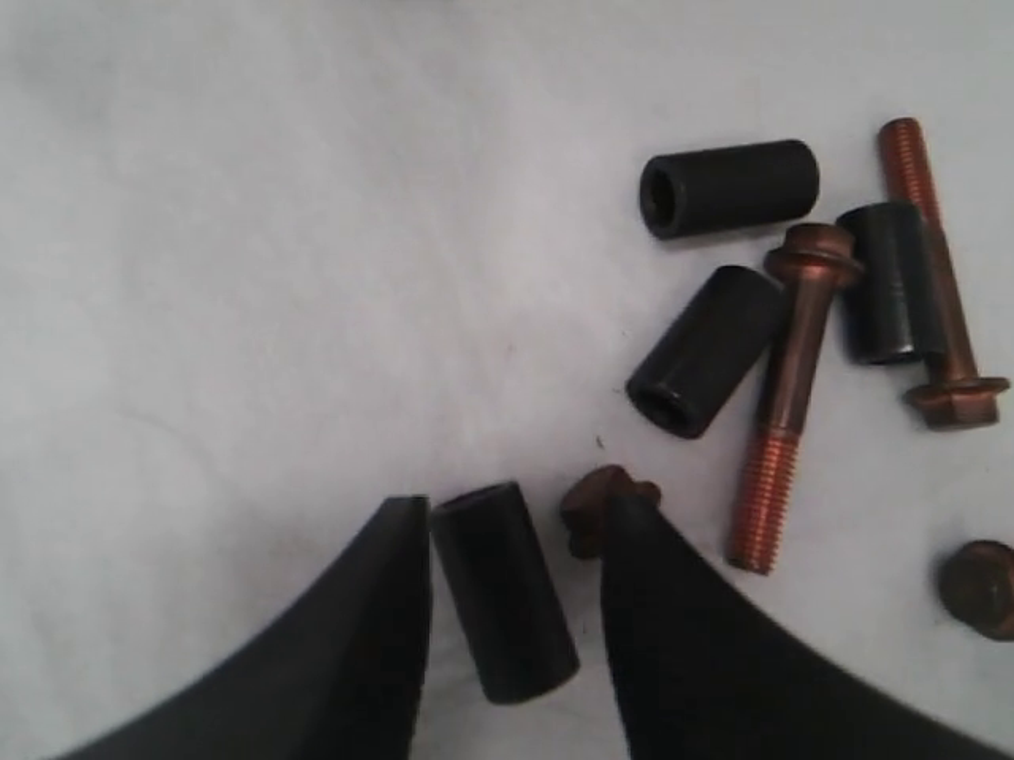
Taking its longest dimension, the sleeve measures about 3 cm.
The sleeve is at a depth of 13 cm.
